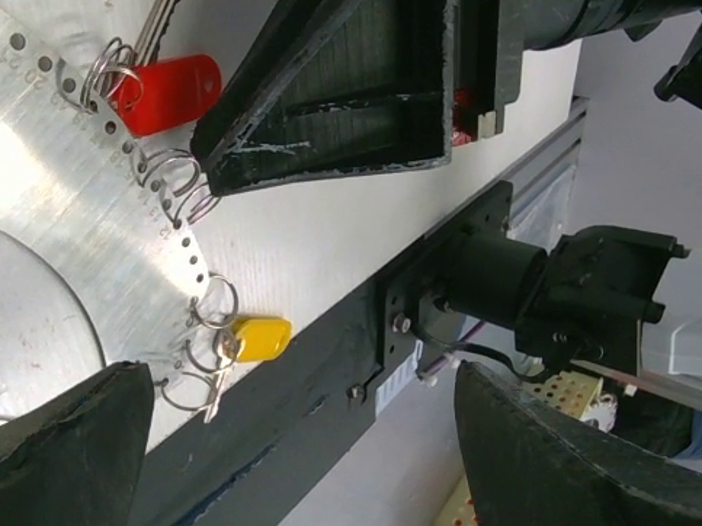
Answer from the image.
Suppose you tipped the photo onto its side so its top edge faced right. Which of the red-tagged key located at column 167, row 100 or the yellow-tagged key located at column 260, row 333 would sit nearer the left edge?
A. the red-tagged key
B. the yellow-tagged key
=> B
If this image were split down the middle into two tiles, which tile would hold the red-tagged key located at column 167, row 100, right or left?
A. right
B. left
=> B
If the robot collected items in top-down order as shown in the photo, which of the red-tagged key located at column 167, row 100 or the yellow-tagged key located at column 260, row 333 would be collected later?
A. the yellow-tagged key
B. the red-tagged key
=> A
